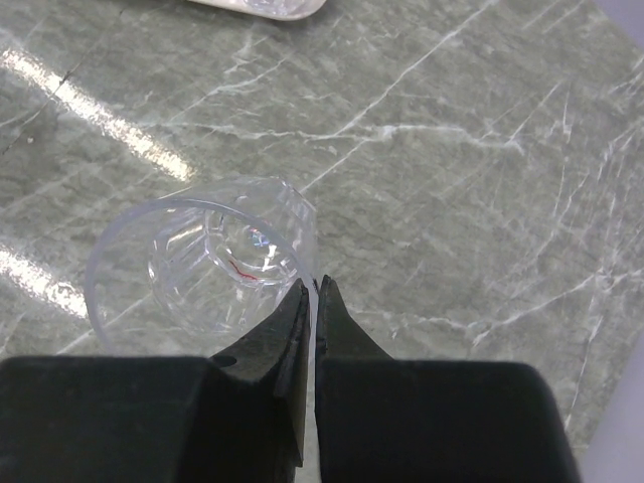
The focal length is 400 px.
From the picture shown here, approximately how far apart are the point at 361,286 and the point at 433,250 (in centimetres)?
7.8

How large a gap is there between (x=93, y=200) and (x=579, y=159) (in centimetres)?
46.6

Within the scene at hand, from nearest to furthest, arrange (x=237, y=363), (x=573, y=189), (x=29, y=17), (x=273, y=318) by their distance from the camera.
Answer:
(x=237, y=363) → (x=273, y=318) → (x=29, y=17) → (x=573, y=189)

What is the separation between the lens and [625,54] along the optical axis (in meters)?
0.438

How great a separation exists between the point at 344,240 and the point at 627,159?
13.50 inches

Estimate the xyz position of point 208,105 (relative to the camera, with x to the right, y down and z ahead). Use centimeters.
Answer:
(-9.8, -10.9, 32.2)

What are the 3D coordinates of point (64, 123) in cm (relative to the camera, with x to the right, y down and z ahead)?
(-19.9, -8.7, 29.4)

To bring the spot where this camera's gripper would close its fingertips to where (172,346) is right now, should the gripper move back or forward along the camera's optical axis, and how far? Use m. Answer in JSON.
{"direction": "forward", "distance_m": 0.165}

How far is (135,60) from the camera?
308mm

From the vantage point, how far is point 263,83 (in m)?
0.333

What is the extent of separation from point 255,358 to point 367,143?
1.003ft

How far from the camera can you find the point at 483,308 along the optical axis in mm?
385

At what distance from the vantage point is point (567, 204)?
0.413 meters

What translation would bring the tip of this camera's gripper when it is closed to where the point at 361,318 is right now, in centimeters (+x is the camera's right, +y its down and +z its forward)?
(3.4, 5.2, 20.3)

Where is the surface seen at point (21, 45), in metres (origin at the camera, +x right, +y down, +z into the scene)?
(-0.226, -0.142, 0.288)

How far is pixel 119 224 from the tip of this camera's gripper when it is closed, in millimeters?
220

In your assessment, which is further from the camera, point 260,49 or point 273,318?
point 260,49

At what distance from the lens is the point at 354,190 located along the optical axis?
1.157ft

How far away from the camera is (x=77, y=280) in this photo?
29.4cm

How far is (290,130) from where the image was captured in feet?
1.111

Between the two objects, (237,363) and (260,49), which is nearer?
(237,363)

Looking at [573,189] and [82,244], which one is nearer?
[82,244]

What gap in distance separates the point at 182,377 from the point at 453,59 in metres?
0.416

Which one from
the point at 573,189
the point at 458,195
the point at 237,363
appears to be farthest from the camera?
the point at 573,189

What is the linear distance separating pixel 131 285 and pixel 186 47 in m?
0.195

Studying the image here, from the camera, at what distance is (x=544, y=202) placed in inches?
15.98

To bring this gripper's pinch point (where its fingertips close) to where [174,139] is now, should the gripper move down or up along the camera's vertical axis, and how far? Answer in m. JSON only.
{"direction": "up", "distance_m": 0.098}
